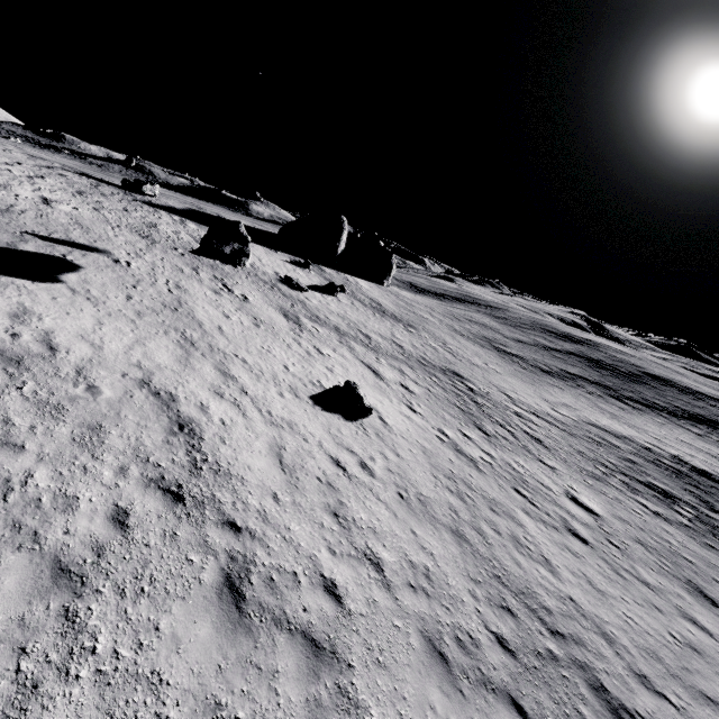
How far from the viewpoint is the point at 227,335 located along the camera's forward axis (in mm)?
15430

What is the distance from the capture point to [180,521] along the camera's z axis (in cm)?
691

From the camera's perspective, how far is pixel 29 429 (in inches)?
278

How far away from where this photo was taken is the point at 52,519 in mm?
5855

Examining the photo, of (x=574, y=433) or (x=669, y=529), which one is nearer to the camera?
(x=669, y=529)

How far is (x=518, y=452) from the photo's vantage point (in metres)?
18.9

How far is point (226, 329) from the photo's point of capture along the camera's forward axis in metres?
15.9

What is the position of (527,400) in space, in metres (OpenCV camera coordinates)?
(13.98, 3.41, 29.92)

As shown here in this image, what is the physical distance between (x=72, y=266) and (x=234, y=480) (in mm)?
11999

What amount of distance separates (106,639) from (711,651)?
1572 cm

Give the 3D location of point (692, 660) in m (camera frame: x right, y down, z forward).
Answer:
(9.23, 8.33, 9.96)

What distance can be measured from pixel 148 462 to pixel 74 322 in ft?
20.2

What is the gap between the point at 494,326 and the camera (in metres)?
64.4

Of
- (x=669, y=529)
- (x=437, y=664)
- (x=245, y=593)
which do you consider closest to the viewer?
(x=245, y=593)

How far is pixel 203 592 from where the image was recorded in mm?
6020

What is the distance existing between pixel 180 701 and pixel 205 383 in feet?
26.5

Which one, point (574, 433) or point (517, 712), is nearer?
point (517, 712)

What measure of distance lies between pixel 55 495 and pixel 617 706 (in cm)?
1205

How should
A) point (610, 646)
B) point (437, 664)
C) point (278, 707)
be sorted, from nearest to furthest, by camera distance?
point (278, 707) < point (437, 664) < point (610, 646)

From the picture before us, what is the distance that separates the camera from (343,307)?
107 feet

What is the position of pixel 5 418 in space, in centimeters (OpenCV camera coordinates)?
(-692, 115, 702)

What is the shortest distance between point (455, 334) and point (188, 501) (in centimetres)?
4246
